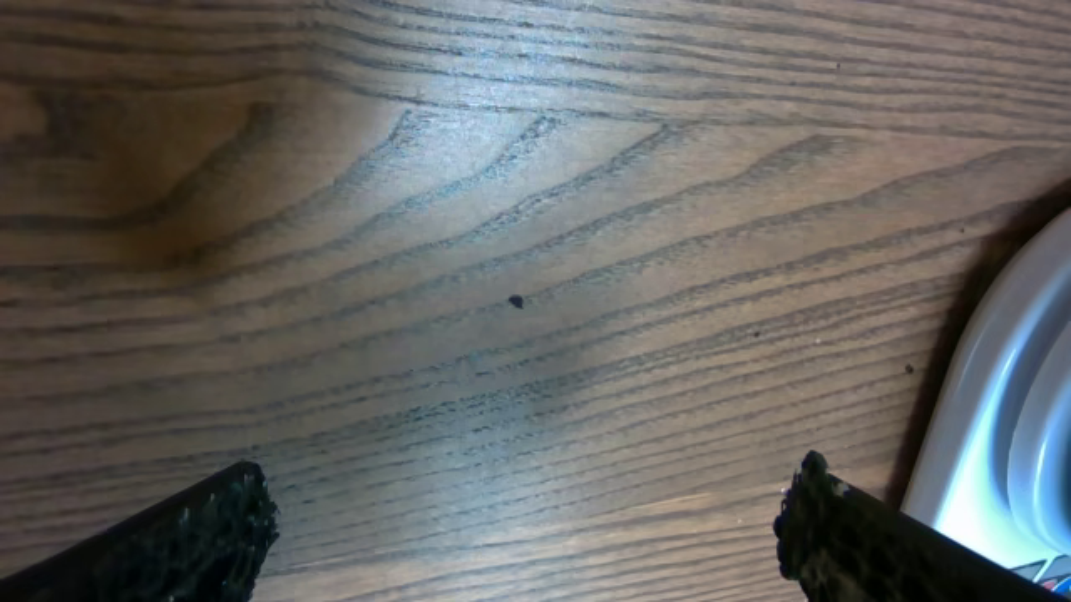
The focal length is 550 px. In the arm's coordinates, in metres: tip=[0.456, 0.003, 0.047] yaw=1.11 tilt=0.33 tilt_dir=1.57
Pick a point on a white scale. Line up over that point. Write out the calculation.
White scale: pixel (991, 479)
Where the gripper would land: (474, 368)
Offset right in the image ≈ 0.189 m
Offset up in the image ≈ -0.061 m
Image right, in the arm's axes = (cos(yaw), sin(yaw)) = (cos(1.11), sin(1.11)) = (0.445, 0.896)
Image up, in the arm's axes = (-sin(yaw), cos(yaw)) = (-0.896, 0.445)
Move = offset right × image right + offset up × image up = 0.189 × (0.445, 0.896) + (-0.061) × (-0.896, 0.445) = (0.139, 0.142) m
Target = tip + move = (0.456, 0.003) + (0.139, 0.142) = (0.595, 0.145) m
Distance to move = √(0.139² + 0.142²) = 0.199 m
Lined up before the move (within 0.02 m)? 0.199 ≥ 0.02, so no
